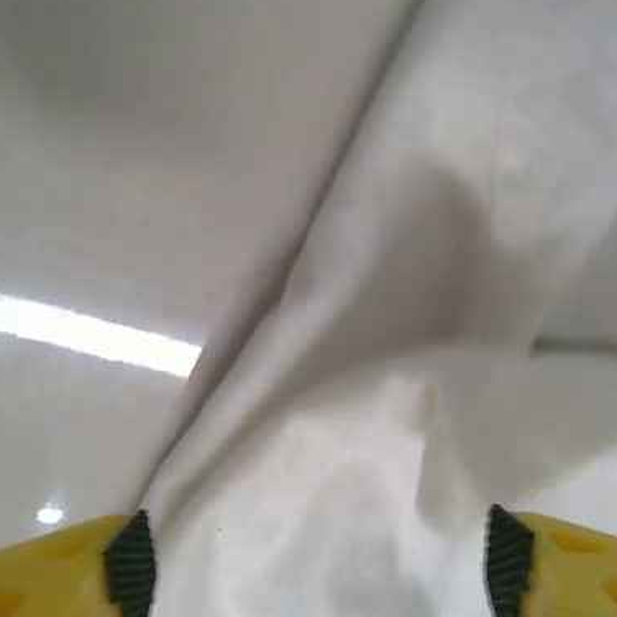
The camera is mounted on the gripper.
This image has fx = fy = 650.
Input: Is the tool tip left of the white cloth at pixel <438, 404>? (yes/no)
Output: yes
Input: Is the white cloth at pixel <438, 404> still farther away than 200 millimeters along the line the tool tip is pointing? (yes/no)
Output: no
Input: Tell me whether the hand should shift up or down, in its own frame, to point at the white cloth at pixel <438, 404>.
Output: down
